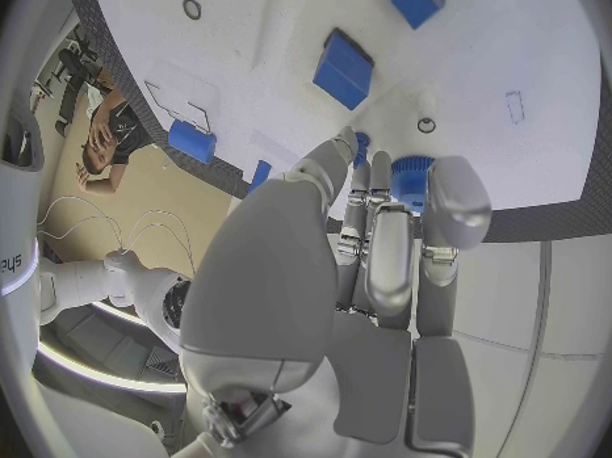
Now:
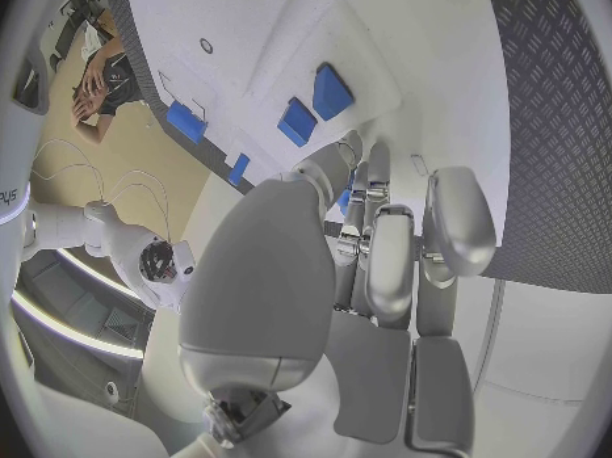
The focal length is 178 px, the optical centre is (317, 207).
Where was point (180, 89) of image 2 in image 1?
[174, 98]
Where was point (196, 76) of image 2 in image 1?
[189, 74]
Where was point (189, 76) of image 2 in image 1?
[182, 76]
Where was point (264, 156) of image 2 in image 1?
[288, 156]
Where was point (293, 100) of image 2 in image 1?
[332, 38]
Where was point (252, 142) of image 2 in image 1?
[271, 142]
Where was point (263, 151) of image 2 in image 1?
[286, 150]
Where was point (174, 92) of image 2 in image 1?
[169, 105]
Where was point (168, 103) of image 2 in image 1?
[168, 125]
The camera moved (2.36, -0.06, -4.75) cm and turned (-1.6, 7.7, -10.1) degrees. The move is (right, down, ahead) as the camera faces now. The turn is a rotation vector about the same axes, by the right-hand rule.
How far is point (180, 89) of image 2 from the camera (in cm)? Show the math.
In image 1: (174, 98)
Lens distortion: too large to triangulate
Depth by eye ≈ 14.5 cm
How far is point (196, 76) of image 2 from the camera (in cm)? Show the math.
In image 1: (189, 74)
Lens distortion: too large to triangulate
Depth by eye ≈ 13.9 cm
